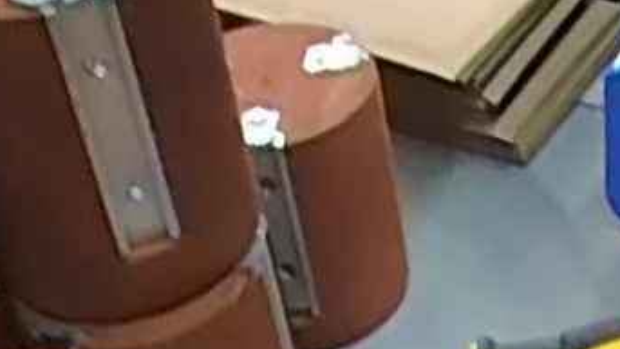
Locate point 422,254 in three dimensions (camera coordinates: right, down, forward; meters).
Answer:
(0.044, 0.031, 0.551)

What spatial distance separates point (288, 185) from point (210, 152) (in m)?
0.081

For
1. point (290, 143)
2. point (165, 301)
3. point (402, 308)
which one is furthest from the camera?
point (402, 308)

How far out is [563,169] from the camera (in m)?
0.578

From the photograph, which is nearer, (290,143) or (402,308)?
(290,143)

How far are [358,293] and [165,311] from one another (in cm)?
12.4

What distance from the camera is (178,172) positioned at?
39.4cm

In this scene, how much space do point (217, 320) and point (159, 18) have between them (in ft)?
0.314

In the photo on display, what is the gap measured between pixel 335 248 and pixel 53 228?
0.419 ft

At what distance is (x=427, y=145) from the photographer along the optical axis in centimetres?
60.6

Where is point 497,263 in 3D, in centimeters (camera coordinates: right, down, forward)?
(7.4, 3.5, 54.8)

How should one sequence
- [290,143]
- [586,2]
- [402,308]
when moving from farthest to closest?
[586,2], [402,308], [290,143]

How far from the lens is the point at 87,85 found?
0.368m

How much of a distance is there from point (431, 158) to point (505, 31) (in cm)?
8.8

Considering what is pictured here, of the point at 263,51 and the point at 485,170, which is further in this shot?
the point at 485,170

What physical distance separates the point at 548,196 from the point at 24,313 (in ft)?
0.781

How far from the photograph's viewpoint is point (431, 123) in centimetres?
59.4

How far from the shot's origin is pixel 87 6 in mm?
358

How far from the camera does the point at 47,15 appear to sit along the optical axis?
35.4 cm

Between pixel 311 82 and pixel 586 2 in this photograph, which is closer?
pixel 311 82

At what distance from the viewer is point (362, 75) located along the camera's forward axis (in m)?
0.490

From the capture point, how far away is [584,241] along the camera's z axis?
21.85 inches

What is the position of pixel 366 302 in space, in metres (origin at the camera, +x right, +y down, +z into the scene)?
(0.021, 0.048, 0.523)
